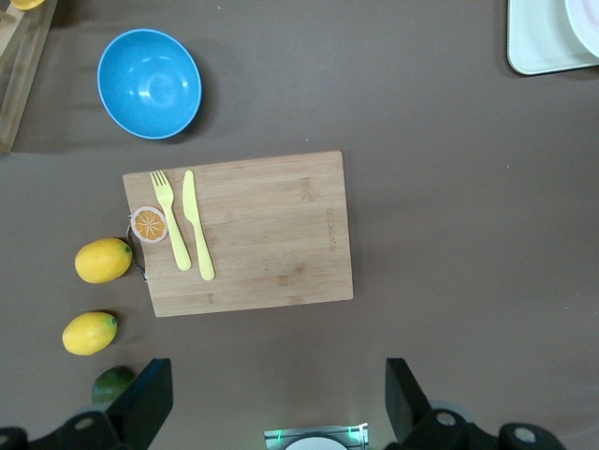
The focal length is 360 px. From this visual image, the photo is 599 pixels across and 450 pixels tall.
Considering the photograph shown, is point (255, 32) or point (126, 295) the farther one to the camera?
point (126, 295)

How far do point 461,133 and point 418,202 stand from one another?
0.12 metres

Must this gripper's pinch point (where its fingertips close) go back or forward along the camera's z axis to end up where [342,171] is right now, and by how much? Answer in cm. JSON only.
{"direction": "forward", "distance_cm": 37.1}

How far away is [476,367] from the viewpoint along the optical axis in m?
0.64

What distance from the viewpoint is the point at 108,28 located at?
50.0cm

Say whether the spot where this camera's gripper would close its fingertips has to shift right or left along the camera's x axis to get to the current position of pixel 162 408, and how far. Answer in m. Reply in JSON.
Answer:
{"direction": "left", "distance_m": 0.045}

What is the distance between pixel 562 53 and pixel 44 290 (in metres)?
0.87

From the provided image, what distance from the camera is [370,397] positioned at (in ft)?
2.14

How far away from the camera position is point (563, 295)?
0.60 meters

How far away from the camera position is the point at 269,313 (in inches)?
24.01

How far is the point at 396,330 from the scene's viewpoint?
61.8 cm

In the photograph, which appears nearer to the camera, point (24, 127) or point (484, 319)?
point (24, 127)

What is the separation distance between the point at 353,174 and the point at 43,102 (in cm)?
46.8

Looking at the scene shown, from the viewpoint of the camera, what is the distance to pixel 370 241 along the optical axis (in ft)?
1.90

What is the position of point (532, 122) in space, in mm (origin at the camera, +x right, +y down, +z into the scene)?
(339, -157, 531)

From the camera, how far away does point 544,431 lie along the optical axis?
3.73 inches

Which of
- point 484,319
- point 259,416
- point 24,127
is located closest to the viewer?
point 24,127

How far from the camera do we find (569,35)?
1.635 ft

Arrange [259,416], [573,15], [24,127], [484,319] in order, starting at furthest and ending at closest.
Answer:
1. [259,416]
2. [484,319]
3. [24,127]
4. [573,15]

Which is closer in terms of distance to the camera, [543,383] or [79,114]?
[79,114]

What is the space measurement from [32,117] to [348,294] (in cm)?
54.8

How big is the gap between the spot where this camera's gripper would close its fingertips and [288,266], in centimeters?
41.1

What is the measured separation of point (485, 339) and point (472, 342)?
0.074 ft

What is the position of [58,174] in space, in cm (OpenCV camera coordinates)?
(-37.5, -8.3, 55.2)

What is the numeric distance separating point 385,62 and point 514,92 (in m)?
0.19

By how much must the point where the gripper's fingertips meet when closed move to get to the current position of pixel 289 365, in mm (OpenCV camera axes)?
(-12, 177, 472)

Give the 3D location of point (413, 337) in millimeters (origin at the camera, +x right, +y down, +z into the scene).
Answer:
(190, 187, 621)
